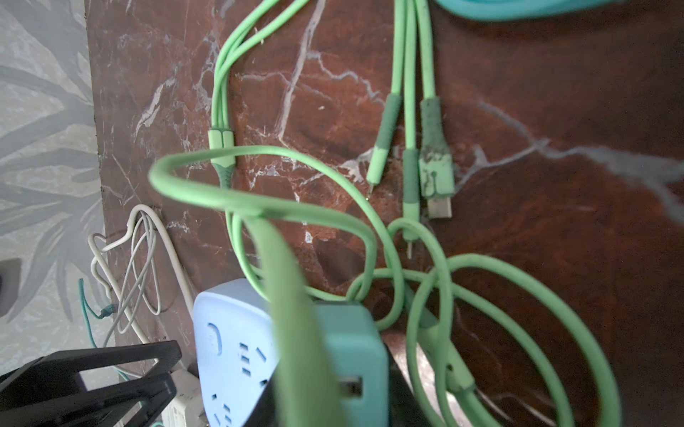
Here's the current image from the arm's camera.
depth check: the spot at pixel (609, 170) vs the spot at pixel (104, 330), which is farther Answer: The spot at pixel (104, 330) is the farther one.
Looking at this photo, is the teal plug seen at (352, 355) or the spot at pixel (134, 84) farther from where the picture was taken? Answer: That would be the spot at pixel (134, 84).
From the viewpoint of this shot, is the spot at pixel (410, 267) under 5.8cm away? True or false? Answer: false
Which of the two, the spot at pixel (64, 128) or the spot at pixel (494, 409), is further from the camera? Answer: It would be the spot at pixel (64, 128).
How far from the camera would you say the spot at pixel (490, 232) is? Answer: Its depth is about 8cm.
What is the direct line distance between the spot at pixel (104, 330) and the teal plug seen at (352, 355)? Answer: Somewhere around 66cm.
